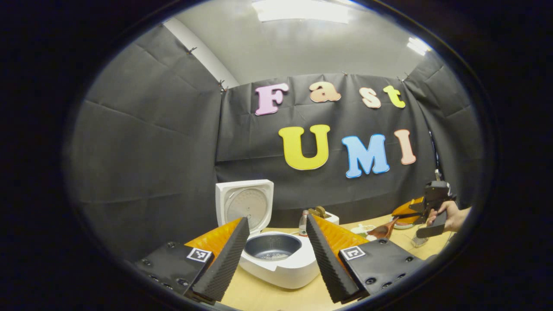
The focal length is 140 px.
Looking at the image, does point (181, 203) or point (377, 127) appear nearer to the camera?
point (181, 203)

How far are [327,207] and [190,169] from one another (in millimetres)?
988

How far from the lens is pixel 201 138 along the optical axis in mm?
934

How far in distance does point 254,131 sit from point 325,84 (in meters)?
0.801

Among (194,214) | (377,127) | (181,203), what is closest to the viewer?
(181,203)

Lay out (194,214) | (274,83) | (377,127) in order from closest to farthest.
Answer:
(194,214) → (377,127) → (274,83)

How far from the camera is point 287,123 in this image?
1.027 m

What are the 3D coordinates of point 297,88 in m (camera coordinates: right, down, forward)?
(0.180, -0.697, 1.086)

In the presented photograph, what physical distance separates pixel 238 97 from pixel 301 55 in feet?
5.765

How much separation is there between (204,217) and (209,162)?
495 mm

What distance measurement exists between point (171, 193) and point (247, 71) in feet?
9.406

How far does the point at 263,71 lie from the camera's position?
2.320m

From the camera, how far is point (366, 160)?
860 millimetres

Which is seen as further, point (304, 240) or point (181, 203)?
point (181, 203)

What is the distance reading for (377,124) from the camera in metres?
0.881

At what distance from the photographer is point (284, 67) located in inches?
85.67

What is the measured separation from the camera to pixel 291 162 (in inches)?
37.68

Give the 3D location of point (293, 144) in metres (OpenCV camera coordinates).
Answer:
(0.119, -0.104, 0.972)

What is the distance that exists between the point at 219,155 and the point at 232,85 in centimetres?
224.3

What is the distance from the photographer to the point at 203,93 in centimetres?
94.8

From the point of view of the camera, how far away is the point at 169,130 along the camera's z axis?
631mm

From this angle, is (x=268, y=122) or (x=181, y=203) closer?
(x=181, y=203)

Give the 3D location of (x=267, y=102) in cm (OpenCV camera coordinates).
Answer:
(-8.4, -54.3, 111.5)
